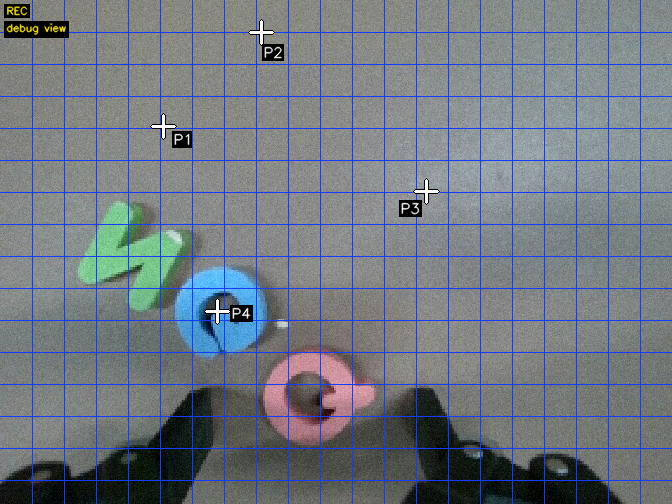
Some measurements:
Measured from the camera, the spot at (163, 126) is 5.9 inches away.
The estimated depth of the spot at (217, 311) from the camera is 5.6 inches.
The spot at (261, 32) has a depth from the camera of 5.9 inches.
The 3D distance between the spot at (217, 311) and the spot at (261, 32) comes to 4.1 inches.
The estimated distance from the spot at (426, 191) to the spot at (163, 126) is 4.0 inches.
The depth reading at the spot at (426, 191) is 5.8 inches.
